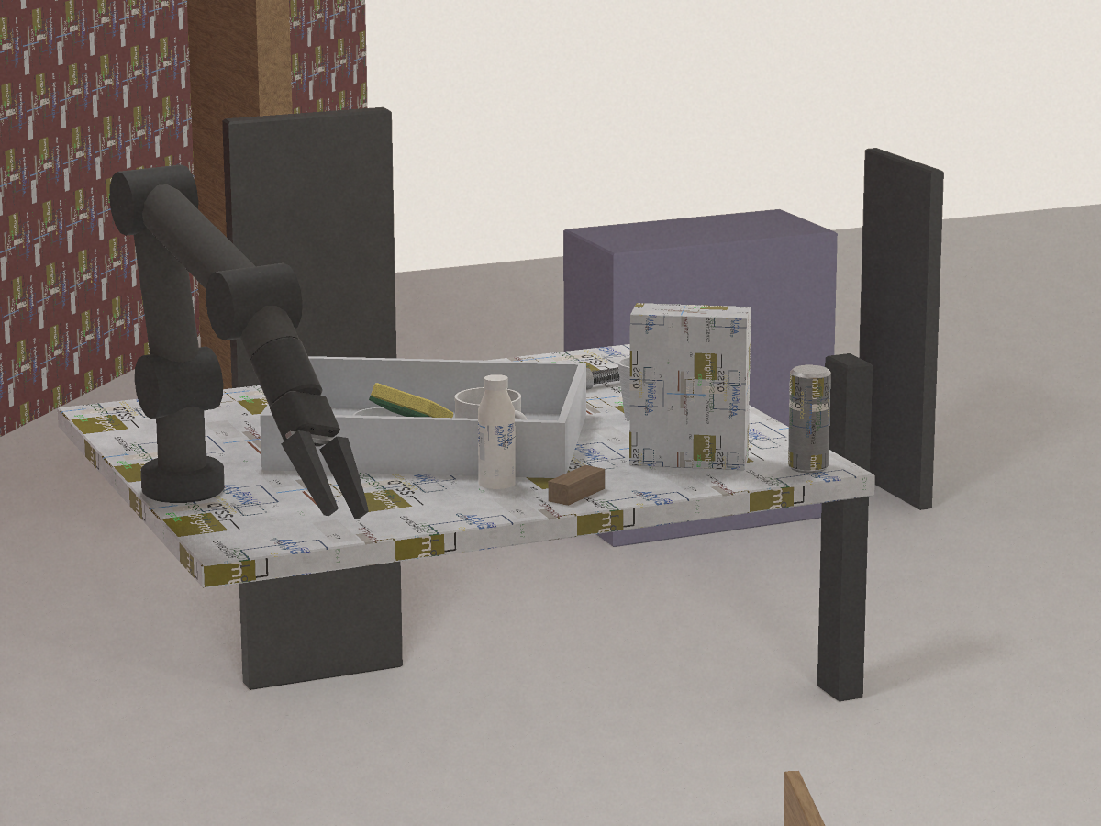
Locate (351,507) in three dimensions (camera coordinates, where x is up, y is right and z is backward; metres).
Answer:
(-0.108, -0.227, -3.190)

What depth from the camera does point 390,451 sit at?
143.29 inches

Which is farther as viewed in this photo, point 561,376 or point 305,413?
point 561,376

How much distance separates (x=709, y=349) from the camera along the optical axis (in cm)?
361.7

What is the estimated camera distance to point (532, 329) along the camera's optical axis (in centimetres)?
775.6

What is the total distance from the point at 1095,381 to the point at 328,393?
3703mm

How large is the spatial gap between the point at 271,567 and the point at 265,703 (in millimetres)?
1814

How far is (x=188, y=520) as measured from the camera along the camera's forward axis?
11.359 feet

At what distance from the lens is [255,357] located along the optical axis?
3222mm

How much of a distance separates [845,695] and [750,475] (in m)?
1.56

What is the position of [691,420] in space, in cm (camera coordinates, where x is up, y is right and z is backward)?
(-1.0, 18.4, -364.7)

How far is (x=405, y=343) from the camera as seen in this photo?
24.953 ft

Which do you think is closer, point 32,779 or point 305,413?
point 305,413

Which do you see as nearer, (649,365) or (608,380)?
(649,365)

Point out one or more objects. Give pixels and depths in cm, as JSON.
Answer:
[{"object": "block", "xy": [576, 485], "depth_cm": 352.4}, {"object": "can", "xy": [809, 418], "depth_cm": 361.9}]

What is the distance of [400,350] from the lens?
24.737 ft

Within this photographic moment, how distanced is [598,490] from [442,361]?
0.43 metres

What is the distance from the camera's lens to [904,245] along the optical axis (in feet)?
20.06
